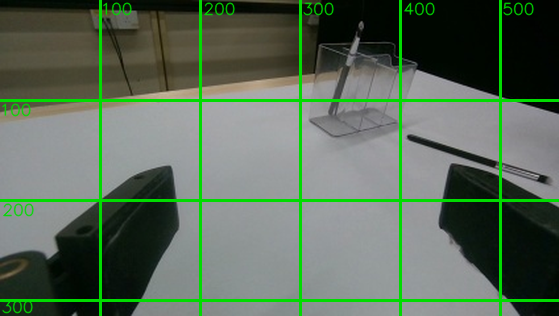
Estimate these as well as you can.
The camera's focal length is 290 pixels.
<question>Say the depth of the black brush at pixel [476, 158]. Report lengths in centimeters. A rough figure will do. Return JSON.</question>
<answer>{"estimate_cm": 34}</answer>
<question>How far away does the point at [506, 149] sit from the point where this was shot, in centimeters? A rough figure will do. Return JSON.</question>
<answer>{"estimate_cm": 37}</answer>
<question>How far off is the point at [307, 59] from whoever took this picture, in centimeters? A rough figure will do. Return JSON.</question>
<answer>{"estimate_cm": 188}</answer>
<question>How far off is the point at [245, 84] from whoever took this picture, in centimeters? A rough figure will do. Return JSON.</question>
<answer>{"estimate_cm": 56}</answer>
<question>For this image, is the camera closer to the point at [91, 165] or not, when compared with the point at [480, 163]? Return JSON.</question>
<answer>{"estimate": true}</answer>
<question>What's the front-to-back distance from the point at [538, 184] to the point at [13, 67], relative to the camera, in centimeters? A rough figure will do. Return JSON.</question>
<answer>{"estimate_cm": 76}</answer>
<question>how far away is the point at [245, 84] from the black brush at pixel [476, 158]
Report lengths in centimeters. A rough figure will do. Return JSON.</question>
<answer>{"estimate_cm": 40}</answer>
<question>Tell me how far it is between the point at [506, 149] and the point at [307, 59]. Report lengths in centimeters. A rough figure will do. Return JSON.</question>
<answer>{"estimate_cm": 164}</answer>
